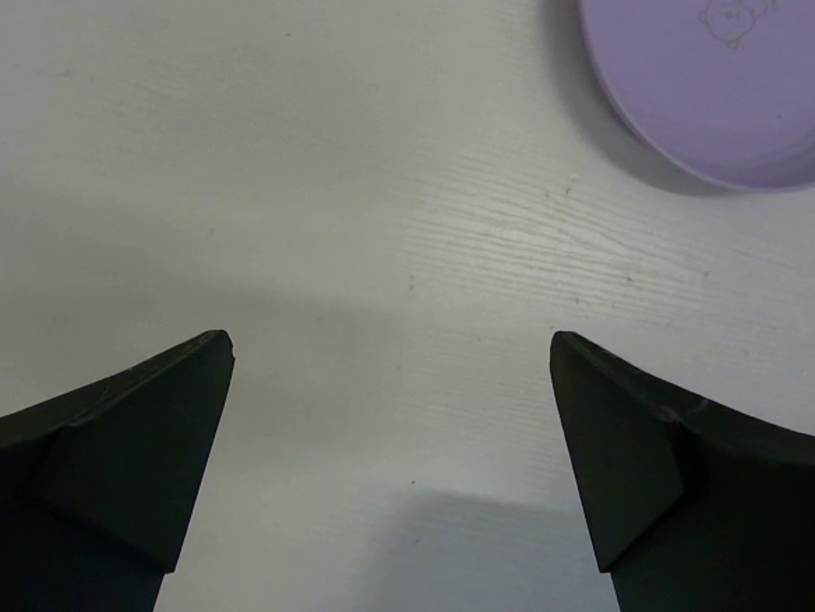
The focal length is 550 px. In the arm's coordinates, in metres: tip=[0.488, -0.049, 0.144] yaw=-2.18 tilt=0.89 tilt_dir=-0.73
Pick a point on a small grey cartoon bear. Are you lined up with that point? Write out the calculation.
Small grey cartoon bear: at (733, 10)
Going straight down, the gripper lands at: (373, 314)
Gap right in the picture ~ 0.190 m
Gap up in the picture ~ 0.158 m
Picture right, in the arm's axes = (cos(yaw), sin(yaw)) = (cos(-2.18), sin(-2.18)) = (-0.572, -0.820)
Picture up, in the arm's axes = (-sin(yaw), cos(yaw)) = (0.820, -0.572)
Move = gap right * picture right + gap up * picture up = 0.190 * (-0.572, -0.820) + 0.158 * (0.820, -0.572) = (0.021, -0.246) m
Goal = tip + move = (0.488, -0.049) + (0.021, -0.246) = (0.509, -0.295) m
Length of the move = sqrt(0.021**2 + (-0.246)**2) = 0.247 m
Lined up (within 0.02 m)? 0.247 >= 0.02, so no
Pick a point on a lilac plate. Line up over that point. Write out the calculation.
Lilac plate: at (724, 45)
Going straight down, the gripper lands at: (373, 314)
Gap right in the picture ~ 0.186 m
Gap up in the picture ~ 0.139 m
Picture right, in the arm's axes = (cos(yaw), sin(yaw)) = (cos(-2.18), sin(-2.18)) = (-0.572, -0.820)
Picture up, in the arm's axes = (-sin(yaw), cos(yaw)) = (0.820, -0.572)
Move = gap right * picture right + gap up * picture up = 0.186 * (-0.572, -0.820) + 0.139 * (0.820, -0.572) = (0.008, -0.232) m
Goal = tip + move = (0.488, -0.049) + (0.008, -0.232) = (0.496, -0.281) m
Length of the move = sqrt(0.008**2 + (-0.232)**2) = 0.232 m
Lined up before moving (within 0.02 m)? 0.232 >= 0.02, so no
